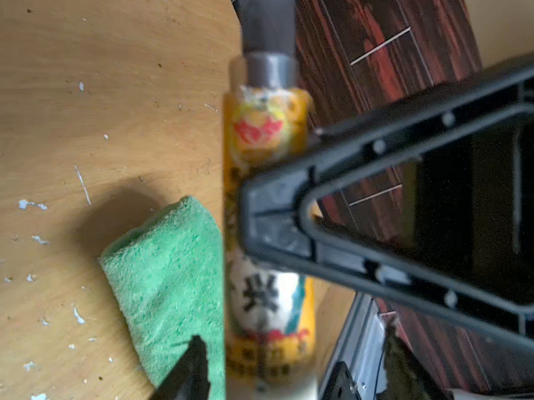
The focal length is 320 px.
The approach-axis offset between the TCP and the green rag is eleven centimetres.
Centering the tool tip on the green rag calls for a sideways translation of nine centimetres left.
